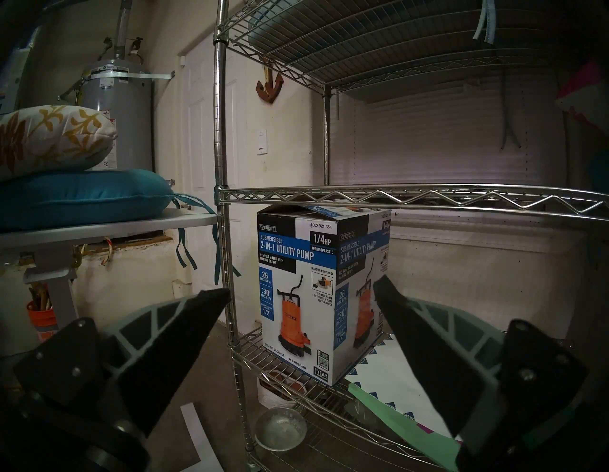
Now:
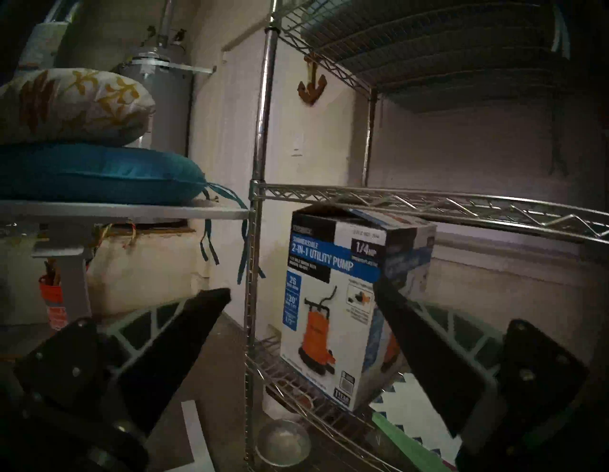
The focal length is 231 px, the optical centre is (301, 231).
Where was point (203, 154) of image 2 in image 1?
[170, 159]
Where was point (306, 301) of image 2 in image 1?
[278, 292]
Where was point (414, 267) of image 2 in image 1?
[371, 249]
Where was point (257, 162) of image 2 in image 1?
[218, 169]
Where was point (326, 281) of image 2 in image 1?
[293, 271]
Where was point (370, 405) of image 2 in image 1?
[346, 377]
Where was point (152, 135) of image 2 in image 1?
[117, 147]
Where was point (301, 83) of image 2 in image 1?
[259, 82]
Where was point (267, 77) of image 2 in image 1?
[220, 88]
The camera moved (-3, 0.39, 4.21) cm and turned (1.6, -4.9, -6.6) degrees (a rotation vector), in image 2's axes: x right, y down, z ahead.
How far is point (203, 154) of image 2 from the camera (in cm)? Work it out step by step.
Same point in image 1: (170, 159)
Lens distortion: too large to triangulate
Estimated depth ≈ 186.3 cm
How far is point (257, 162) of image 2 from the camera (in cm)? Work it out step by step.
Same point in image 1: (218, 169)
Lens distortion: small
Without the rotation = (218, 169) rotated by (-1.6, 4.9, 6.6) degrees = (247, 170)
Shift in x = 247 − 257 = -10 px
Pixels from centre = 247 − 301 = -54 px
Depth = (focal length × move right − pixels from centre × move ahead) ÷ shift = (231 × (-3) − (-54) × 4.21) ÷ (-10) = (-693 − (-227.34)) ÷ (-10) = -465.66 ÷ (-10) = 46.6 cm
